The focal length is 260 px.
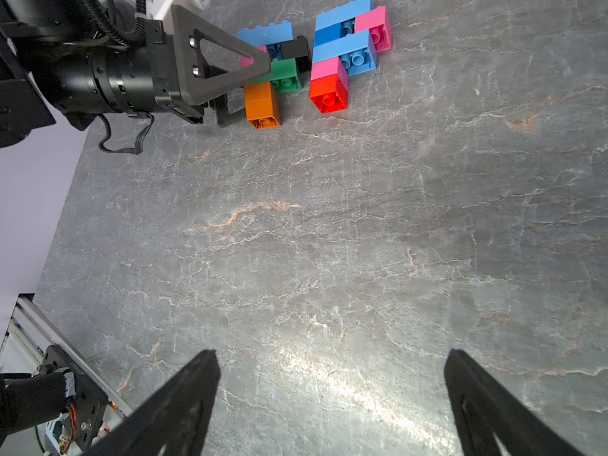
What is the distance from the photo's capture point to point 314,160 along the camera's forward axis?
0.29 metres

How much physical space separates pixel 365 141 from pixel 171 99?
17.8 centimetres

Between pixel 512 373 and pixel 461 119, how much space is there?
19.3cm

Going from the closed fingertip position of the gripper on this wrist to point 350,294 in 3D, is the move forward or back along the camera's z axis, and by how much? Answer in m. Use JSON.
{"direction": "forward", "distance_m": 0.146}

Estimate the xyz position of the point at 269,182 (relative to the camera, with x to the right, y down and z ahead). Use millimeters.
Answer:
(-39, -52, 314)

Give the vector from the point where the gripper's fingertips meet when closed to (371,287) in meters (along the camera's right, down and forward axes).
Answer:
(0.053, 0.003, 0.137)

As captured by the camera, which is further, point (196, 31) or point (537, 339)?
point (196, 31)

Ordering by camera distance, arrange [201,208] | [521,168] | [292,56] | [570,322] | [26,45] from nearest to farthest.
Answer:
[570,322], [521,168], [26,45], [292,56], [201,208]

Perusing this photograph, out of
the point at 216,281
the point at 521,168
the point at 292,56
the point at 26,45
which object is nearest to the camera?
the point at 521,168

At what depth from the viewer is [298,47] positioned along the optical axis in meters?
0.28

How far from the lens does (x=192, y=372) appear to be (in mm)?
88

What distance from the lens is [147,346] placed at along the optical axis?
38.2 cm

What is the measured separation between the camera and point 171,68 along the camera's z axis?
0.719 ft

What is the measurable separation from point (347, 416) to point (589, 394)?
6.86 inches

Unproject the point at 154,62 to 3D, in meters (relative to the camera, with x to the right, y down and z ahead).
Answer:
(-0.122, -0.127, 0.221)

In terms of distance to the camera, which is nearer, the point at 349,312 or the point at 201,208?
the point at 349,312

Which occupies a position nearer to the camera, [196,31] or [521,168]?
[521,168]

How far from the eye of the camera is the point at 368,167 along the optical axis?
0.25 metres

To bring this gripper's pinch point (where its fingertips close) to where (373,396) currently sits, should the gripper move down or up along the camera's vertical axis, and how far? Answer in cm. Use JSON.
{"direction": "down", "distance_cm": 8.7}

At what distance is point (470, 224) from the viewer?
0.20 meters

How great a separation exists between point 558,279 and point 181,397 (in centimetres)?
23.4

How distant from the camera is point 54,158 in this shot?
0.61 m

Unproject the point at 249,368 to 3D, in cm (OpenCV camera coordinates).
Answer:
(-5.7, 14.2, 28.9)

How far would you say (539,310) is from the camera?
16.8cm

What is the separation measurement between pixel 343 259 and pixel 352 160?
9.6cm

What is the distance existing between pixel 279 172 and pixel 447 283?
209 millimetres

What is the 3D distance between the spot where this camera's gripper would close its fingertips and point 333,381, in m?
0.17
